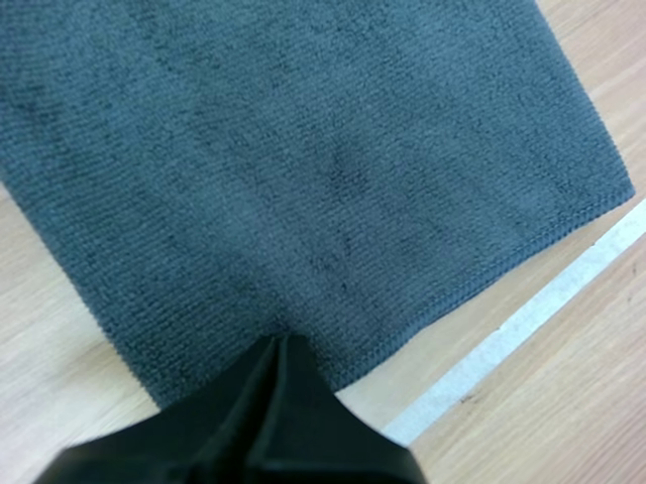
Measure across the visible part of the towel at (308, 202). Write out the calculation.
True span ≈ 20.6 cm
Edges: (16, 202), (623, 202)
Apparent span = 623 - 16 = 607 px
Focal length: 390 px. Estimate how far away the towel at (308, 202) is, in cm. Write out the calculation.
Depth = focal length * true span / apparent span = 390 * 20.6 / 607 = 13.2 cm
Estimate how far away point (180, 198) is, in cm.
11.9
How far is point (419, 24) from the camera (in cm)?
13.6
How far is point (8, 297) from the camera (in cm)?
12.2
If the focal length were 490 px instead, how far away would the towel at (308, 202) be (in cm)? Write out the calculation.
Depth = focal length * true span / apparent span = 490 * 20.6 / 607 = 16.6 cm
